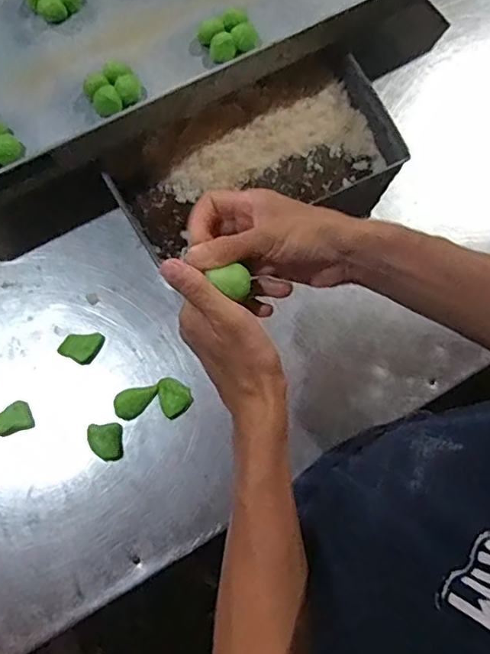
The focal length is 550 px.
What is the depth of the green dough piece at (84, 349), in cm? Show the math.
Endpoints: (57, 347), (102, 347)
Actual span ≈ 5.6 cm
Span in pixels = 102 − 57 = 45 px
Depth = focal length × actual span ÷ span in pixels = 550 × 5.6 ÷ 45 = 68.4 cm
